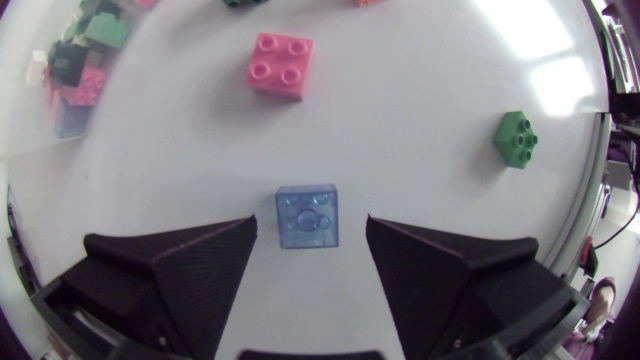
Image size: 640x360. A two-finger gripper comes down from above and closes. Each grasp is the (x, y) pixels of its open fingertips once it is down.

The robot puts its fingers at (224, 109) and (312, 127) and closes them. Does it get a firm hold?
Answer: No

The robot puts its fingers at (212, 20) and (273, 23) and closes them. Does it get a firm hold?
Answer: No

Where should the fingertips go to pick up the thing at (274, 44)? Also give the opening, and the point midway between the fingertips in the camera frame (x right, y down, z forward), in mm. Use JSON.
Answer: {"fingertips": [[240, 63], [328, 78]], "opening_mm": 53, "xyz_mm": [-16, -54, 122]}

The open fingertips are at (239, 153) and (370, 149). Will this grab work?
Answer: No

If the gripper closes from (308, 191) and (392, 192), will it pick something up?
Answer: No

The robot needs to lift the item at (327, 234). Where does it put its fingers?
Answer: [[264, 209], [350, 207]]

